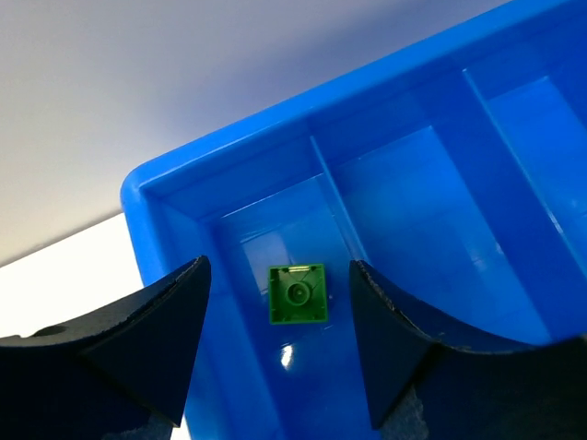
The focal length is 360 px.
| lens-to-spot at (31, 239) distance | 24.1 centimeters. |
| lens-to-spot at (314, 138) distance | 18.0 centimeters. |
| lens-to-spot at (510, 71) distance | 20.1 centimeters. |
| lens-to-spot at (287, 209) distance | 23.2 centimeters. |
